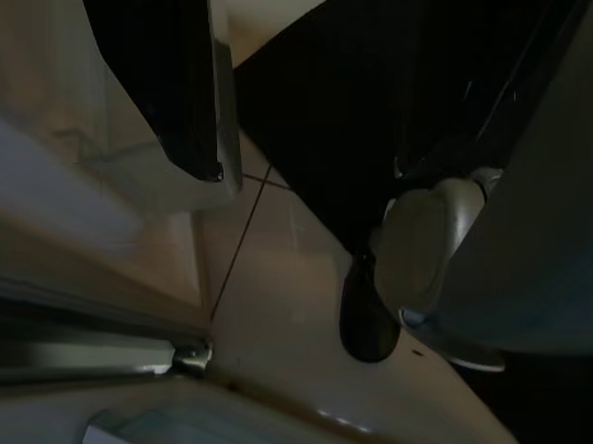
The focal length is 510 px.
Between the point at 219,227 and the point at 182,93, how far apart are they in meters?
0.573

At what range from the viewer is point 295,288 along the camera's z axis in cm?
62.7

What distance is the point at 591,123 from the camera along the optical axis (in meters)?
0.088

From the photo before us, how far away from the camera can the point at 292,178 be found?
656 millimetres

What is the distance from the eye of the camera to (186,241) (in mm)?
553

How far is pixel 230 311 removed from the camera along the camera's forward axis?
61.9 centimetres

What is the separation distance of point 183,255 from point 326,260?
0.617 feet

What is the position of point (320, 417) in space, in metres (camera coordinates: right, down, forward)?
(0.028, 0.230, 0.588)

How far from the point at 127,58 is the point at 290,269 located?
56.8cm

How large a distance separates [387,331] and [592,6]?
544 mm

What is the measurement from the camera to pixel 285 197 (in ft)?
2.141

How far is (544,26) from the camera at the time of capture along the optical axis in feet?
0.251

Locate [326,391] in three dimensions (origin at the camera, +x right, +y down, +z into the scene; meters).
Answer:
(0.036, 0.201, 0.596)

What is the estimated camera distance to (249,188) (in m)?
0.656

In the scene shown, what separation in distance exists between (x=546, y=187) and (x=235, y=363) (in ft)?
1.783

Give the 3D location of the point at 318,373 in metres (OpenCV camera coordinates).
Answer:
(0.025, 0.181, 0.601)

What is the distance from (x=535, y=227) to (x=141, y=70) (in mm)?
87

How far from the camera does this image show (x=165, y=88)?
7.6cm
